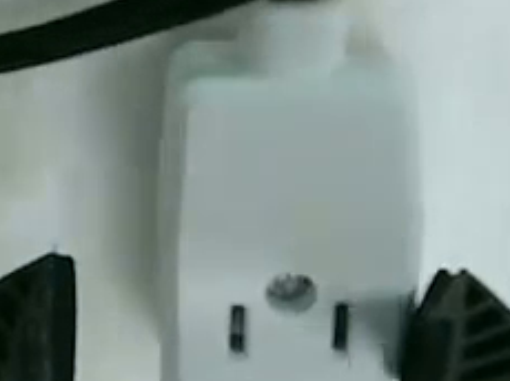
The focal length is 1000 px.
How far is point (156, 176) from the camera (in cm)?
14.0
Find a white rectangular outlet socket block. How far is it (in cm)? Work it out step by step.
Position in the image: (287, 160)
Edges: (160, 248), (417, 248)
Apparent size = 417 − 160 = 257 px
Actual size ≈ 3.1 cm
Distance from the camera = focal length × actual size / apparent size = 1000 × 3.1 / 257 = 12.1 cm
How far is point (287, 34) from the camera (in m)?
0.12
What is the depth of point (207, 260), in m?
0.12
